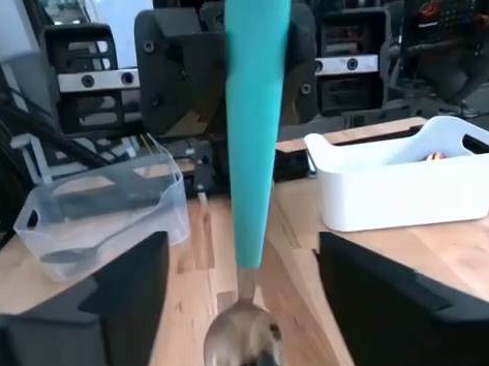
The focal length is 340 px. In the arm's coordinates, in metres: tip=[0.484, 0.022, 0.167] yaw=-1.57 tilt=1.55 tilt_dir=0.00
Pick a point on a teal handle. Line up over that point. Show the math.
Teal handle: at (255, 17)
Spot straight below the gripper: below the picture
Offset right in the picture ~ 0.012 m
Offset up in the picture ~ 0.009 m
Picture right, in the arm's axes = (cos(yaw), sin(yaw)) = (cos(-1.57), sin(-1.57)) = (0.001, -1.000)
Picture up, in the arm's axes = (-sin(yaw), cos(yaw)) = (1.000, 0.001)
Move = offset right * picture right + offset up * picture up = 0.012 * (0.001, -1.000) + 0.009 * (1.000, 0.001) = (0.009, -0.012) m
Goal = tip + move = (0.484, 0.022) + (0.009, -0.012) = (0.493, 0.010) m
Length of the move = sqrt(0.009**2 + (-0.012)**2) = 0.015 m
Lined up already (within 0.02 m)? 0.015 < 0.02, so yes
